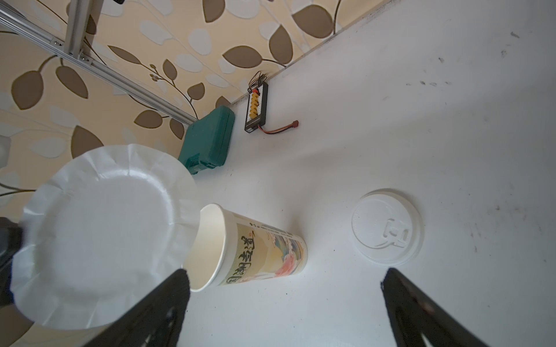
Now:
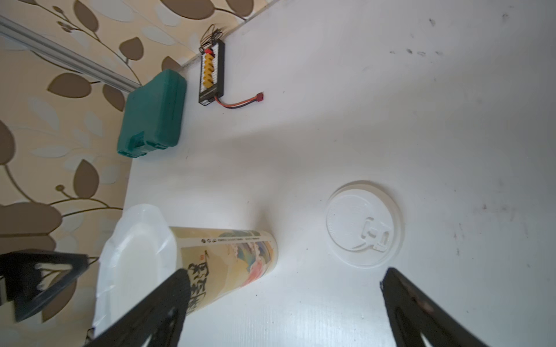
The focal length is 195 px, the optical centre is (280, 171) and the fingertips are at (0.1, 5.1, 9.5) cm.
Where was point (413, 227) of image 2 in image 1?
[432, 227]
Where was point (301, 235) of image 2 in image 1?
[329, 237]
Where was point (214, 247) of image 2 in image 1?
[258, 231]
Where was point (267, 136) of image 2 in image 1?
[301, 155]
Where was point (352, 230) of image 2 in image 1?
[375, 230]
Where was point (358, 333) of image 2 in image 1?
[382, 329]
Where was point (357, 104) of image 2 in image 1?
[379, 126]
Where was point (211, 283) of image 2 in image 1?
[255, 257]
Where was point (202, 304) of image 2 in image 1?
[246, 275]
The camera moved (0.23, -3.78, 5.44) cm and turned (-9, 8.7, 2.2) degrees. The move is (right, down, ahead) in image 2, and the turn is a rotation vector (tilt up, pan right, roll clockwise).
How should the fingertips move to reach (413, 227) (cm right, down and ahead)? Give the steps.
Same point in image 1: (432, 227)
Lens distortion: small
With the camera's turn undone = (432, 227) rotated by (9, -8.7, -2.2) degrees = (387, 187)
Shift in y = 187 - 227 = -40 px
Pixels from centre = 187 - 171 = 16 px
Depth = (focal length * move down - pixels from centre * move ahead) / shift = (195 * (-3.78) - 16 * 5.44) / (-40) = (-737.1 - 87.04) / (-40) = -824.14 / (-40) = 20.6 cm
Right of the camera: about 14.0 cm
Down from the camera: about 5.6 cm
Offset = (right, down, depth) - fingertips = (14.0, 5.6, 20.6) - (0.1, 5.1, 9.5) = (13.9, 0.5, 11.1) cm
Between the fingers? no
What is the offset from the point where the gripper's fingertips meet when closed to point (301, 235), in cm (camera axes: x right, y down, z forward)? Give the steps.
Same point in image 1: (329, 237)
Lens distortion: small
With the camera's turn undone = (329, 237) rotated by (9, -8.7, -2.2) degrees = (299, 202)
Shift in y = 202 - 235 = -33 px
Pixels from centre = 202 - 171 = 31 px
Depth = (focal length * move down - pixels from centre * move ahead) / shift = (195 * (-3.78) - 31 * 5.44) / (-33) = (-737.1 - 168.64) / (-33) = -905.74 / (-33) = 27.4 cm
Right of the camera: about 3.0 cm
Down from the camera: about 8.5 cm
Offset = (right, down, depth) - fingertips = (3.0, 8.5, 27.4) - (0.1, 5.1, 9.5) = (2.9, 3.4, 17.9) cm
Between the fingers? no
